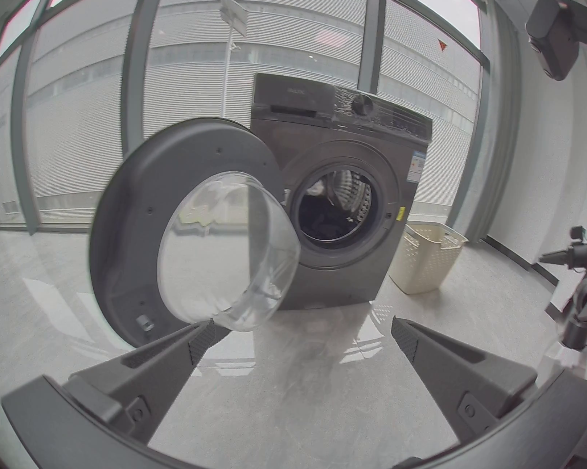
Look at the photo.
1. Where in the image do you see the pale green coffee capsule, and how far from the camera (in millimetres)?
I'd need a view that shows the pale green coffee capsule, and this one doesn't.
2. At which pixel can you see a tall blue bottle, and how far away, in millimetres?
I can't tell, because I don't see any tall blue bottle.
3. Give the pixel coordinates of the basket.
(427, 259)
